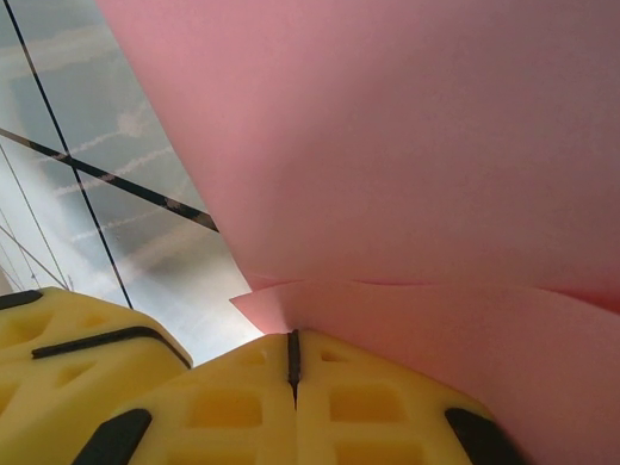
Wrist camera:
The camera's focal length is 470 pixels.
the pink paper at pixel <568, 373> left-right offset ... right: 1 in
